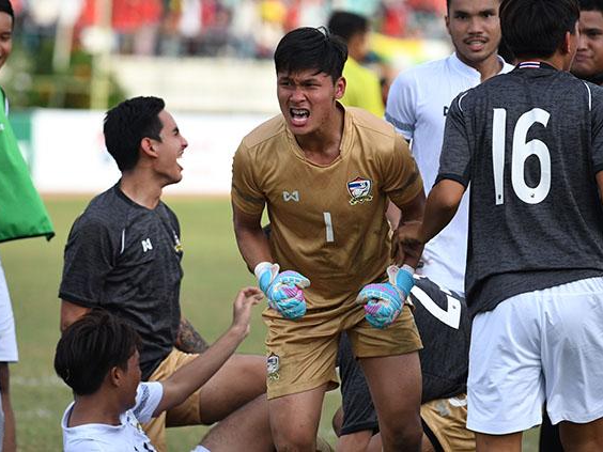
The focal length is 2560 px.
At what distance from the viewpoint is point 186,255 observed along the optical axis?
38720mm

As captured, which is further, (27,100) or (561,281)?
(27,100)

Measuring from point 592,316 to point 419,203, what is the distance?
1.90m

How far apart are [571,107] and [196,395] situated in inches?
133

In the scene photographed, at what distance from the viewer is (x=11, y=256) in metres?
39.0

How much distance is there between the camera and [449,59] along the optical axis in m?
15.3

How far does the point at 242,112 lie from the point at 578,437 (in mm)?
62486

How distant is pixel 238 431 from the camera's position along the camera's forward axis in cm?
1295

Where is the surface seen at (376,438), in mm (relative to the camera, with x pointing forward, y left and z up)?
(12742, -375, -1057)

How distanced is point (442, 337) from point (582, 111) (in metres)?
2.67

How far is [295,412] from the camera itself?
12.0 meters

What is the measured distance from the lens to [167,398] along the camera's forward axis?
1166 centimetres

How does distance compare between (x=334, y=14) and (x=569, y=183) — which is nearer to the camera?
(x=569, y=183)

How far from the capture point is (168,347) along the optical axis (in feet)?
43.6

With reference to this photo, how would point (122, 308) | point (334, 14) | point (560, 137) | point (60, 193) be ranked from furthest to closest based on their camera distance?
point (60, 193), point (334, 14), point (122, 308), point (560, 137)

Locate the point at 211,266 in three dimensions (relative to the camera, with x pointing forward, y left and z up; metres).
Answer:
(36.63, 1.29, -0.58)

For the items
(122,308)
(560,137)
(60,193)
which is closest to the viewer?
(560,137)

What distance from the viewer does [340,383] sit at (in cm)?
1341

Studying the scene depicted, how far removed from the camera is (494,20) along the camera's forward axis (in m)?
14.8

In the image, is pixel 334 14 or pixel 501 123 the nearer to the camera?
pixel 501 123

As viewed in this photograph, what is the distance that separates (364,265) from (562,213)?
199 centimetres

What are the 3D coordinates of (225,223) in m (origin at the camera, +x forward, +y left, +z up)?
(48.97, 1.46, 0.04)

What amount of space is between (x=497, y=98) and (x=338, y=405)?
29.9ft
